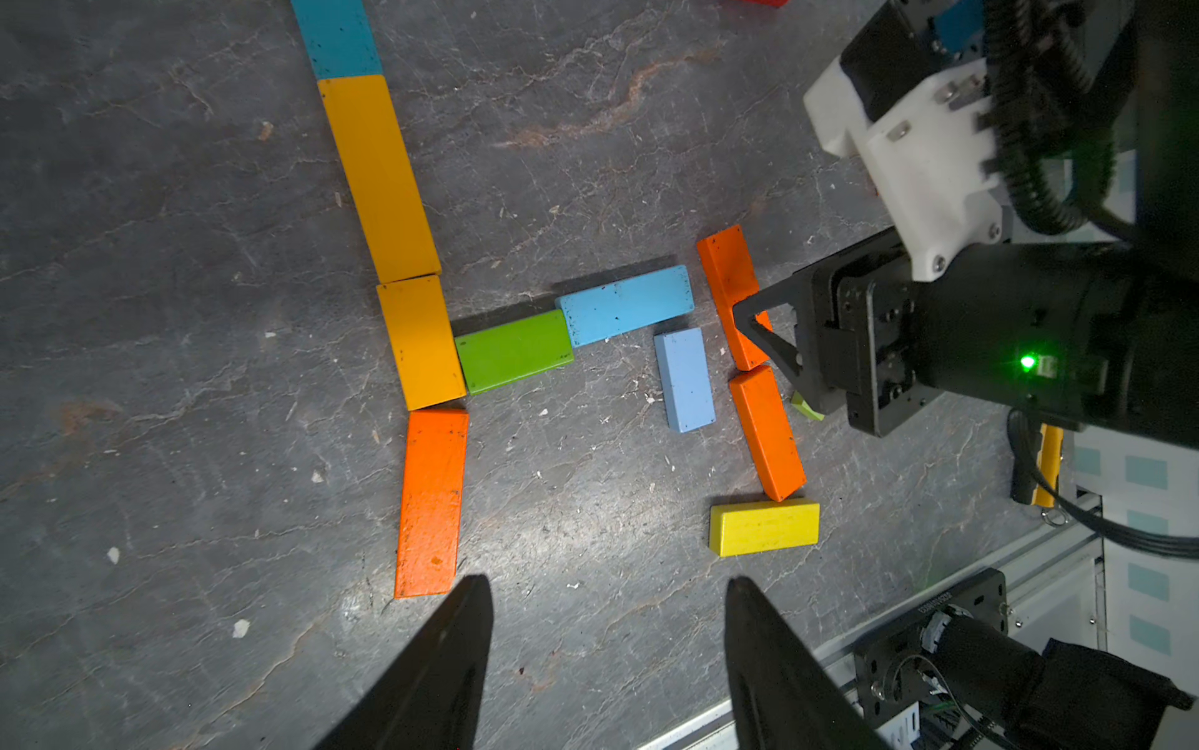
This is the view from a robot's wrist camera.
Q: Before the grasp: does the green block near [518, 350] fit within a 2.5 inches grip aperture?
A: Yes.
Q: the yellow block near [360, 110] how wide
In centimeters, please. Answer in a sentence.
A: The span of the yellow block near [360, 110] from edge to edge is 2.9 centimeters.
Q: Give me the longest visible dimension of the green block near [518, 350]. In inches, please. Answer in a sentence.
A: Taking its longest dimension, the green block near [518, 350] measures about 2.3 inches.
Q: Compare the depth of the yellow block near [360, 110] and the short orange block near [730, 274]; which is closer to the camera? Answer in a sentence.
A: Of the yellow block near [360, 110] and the short orange block near [730, 274], the one in front from the camera's view is the yellow block.
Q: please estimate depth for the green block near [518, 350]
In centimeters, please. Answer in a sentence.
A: The range from the camera to the green block near [518, 350] is 22.8 centimeters.
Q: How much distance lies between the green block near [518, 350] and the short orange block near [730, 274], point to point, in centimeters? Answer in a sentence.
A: The straight-line distance between the green block near [518, 350] and the short orange block near [730, 274] is 14.9 centimeters.
